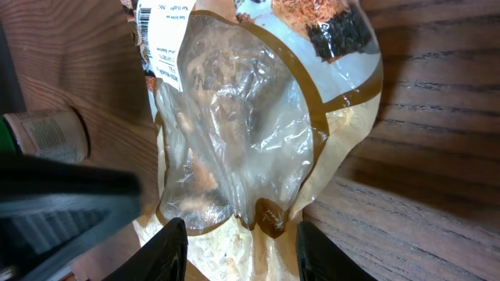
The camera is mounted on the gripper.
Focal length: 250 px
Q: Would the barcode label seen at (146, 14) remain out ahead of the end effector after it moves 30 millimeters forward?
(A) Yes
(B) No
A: (A)
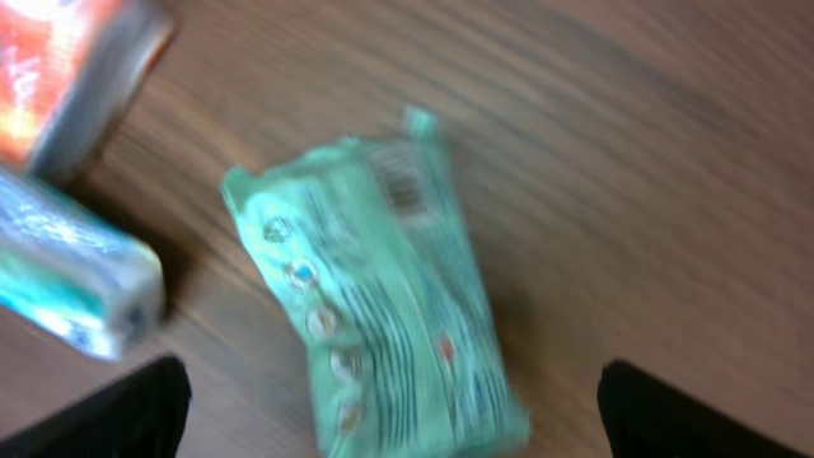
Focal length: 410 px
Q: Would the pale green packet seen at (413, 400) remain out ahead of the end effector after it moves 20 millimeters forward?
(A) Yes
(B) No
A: (A)
